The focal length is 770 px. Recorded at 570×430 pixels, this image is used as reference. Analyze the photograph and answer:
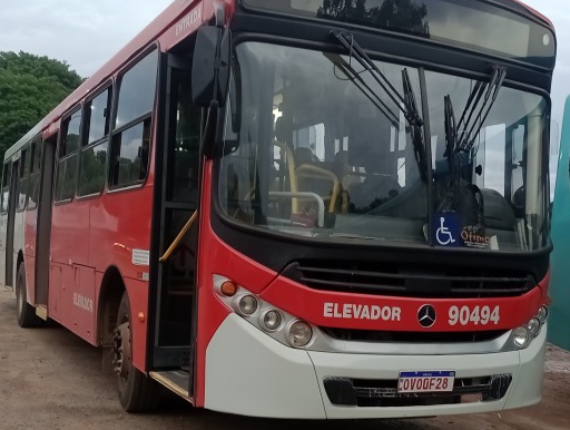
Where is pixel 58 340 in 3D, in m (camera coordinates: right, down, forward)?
(-3.07, 1.70, 10.43)

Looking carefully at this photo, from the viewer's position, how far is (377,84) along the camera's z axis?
4.83m

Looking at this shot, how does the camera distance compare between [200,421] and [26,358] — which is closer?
[200,421]

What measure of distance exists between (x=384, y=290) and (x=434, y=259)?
38 cm

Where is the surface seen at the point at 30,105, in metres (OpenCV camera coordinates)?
(-14.03, -6.05, 42.28)

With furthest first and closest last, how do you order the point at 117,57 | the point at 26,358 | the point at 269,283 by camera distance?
the point at 26,358
the point at 117,57
the point at 269,283

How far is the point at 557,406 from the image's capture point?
25.1 ft

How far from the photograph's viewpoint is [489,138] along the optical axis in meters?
5.20

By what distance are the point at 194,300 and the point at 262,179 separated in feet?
3.02

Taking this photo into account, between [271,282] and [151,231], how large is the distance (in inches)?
57.3

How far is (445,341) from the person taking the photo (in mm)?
4813

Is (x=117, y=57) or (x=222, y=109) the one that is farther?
(x=117, y=57)

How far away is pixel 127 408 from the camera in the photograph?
636cm

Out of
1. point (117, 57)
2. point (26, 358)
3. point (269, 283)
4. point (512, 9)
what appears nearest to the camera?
point (269, 283)

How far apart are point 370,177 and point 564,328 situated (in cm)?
394

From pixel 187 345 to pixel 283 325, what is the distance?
5.22 feet

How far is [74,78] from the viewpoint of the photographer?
53902mm

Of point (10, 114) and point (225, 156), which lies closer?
point (225, 156)

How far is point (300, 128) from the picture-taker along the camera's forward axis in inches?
185

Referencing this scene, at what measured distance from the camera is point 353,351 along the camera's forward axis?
451 centimetres

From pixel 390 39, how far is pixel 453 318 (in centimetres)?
181

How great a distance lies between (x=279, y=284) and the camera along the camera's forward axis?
4429 millimetres

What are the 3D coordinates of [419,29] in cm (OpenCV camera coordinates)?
(89, -123, 509)
